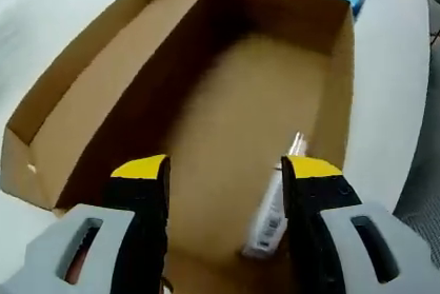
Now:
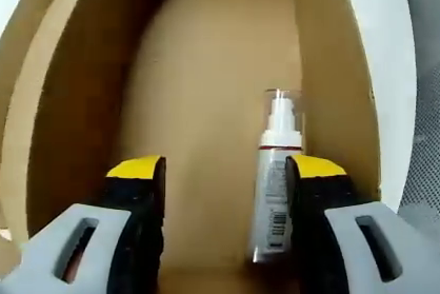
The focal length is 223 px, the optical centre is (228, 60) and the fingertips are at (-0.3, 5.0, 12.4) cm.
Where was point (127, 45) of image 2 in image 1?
[188, 76]
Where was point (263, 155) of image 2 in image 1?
[276, 174]
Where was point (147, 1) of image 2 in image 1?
[213, 43]
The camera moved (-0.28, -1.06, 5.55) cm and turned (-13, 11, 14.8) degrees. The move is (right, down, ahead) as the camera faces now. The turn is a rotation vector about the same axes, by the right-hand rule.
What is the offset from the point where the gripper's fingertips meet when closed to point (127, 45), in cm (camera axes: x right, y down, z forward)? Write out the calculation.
Same point in image 1: (188, 76)
Lens distortion: too large to triangulate
Estimated depth ~ 17.5 cm
Right of the camera ~ -8.5 cm
Down from the camera ~ -1.2 cm
Offset = (right, down, depth) - fingertips = (-8.5, -1.2, 17.5) - (-0.3, 5.0, 12.4) = (-8.2, -6.2, 5.1) cm
Would closing now pinch that exact spot? no
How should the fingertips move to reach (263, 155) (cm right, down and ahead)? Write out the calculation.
Same point in image 1: (276, 174)
Lens distortion: too large to triangulate
Estimated depth ~ 13.4 cm
Right of the camera ~ 2.3 cm
Down from the camera ~ 6.2 cm
Offset = (right, down, depth) - fingertips = (2.3, 6.2, 13.4) - (-0.3, 5.0, 12.4) = (2.6, 1.2, 1.0) cm
Would closing now pinch that exact spot? maybe
